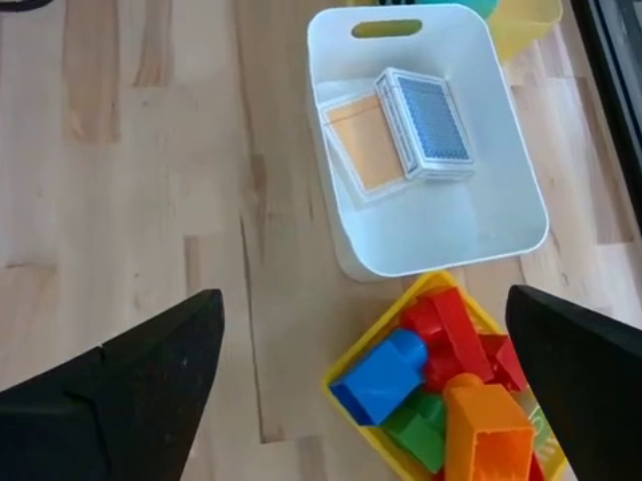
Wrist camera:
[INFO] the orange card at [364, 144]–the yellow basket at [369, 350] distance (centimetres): 16.6
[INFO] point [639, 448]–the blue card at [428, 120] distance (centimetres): 30.5
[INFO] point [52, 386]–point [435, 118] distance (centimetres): 33.4
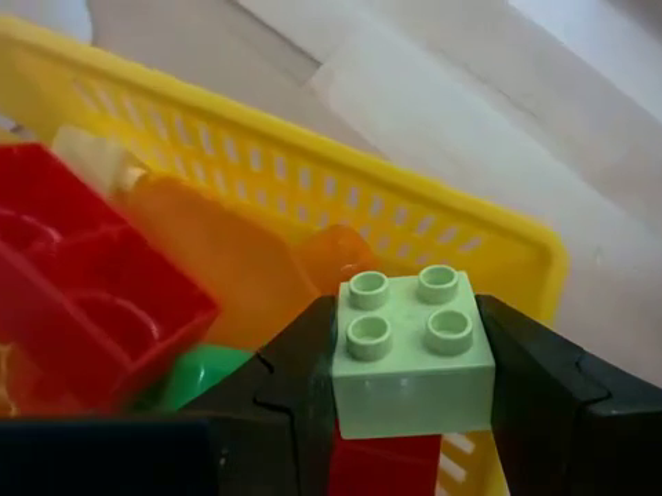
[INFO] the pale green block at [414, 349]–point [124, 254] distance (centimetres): 7.0
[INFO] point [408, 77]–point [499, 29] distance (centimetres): 4.6
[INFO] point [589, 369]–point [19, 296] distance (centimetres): 10.9
